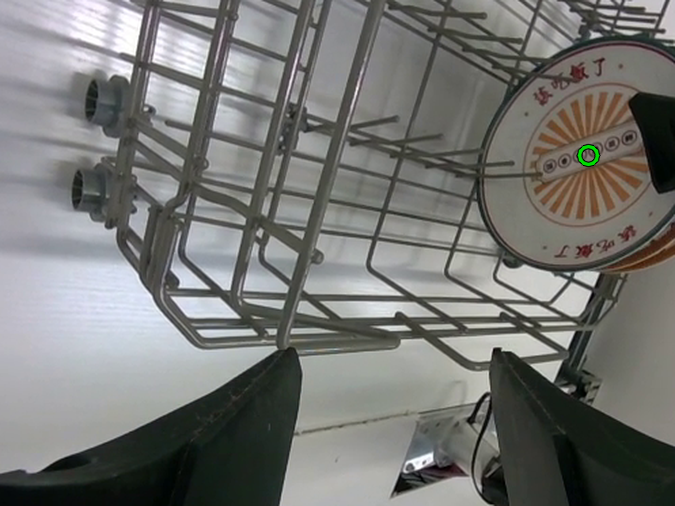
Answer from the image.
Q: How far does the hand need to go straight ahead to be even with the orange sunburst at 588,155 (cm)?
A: 30 centimetres
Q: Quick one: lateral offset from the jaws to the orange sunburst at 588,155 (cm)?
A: right by 16 centimetres
